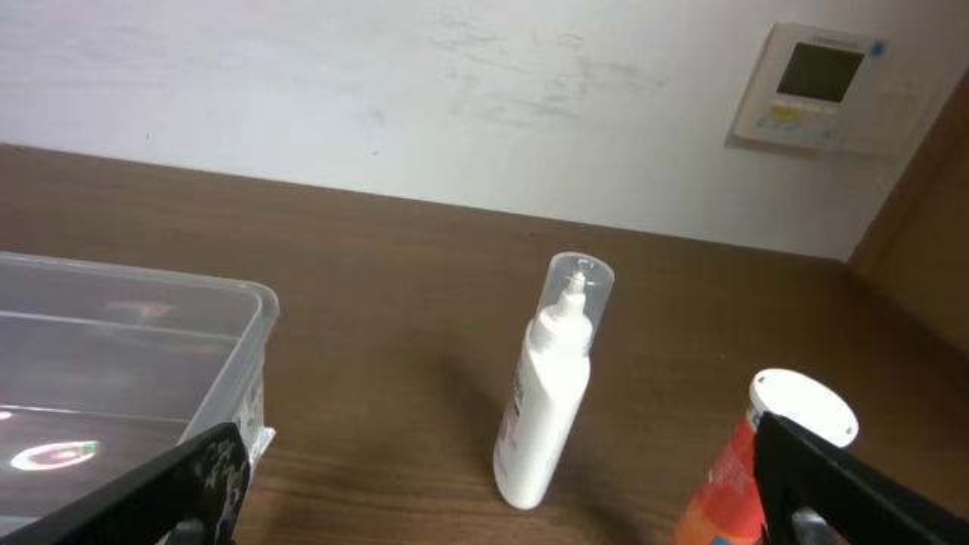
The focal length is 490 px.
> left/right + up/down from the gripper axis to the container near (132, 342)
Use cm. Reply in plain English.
The alignment correction needed for the container near (132, 342) in the tool frame is 18.9 cm to the left and 7.4 cm down.
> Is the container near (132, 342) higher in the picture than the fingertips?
Yes.
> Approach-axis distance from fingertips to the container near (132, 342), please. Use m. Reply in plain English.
The along-axis distance from the fingertips to the container near (132, 342) works out to 0.150 m.
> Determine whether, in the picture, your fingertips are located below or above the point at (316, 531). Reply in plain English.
In the picture, the fingertips are above the point at (316, 531).
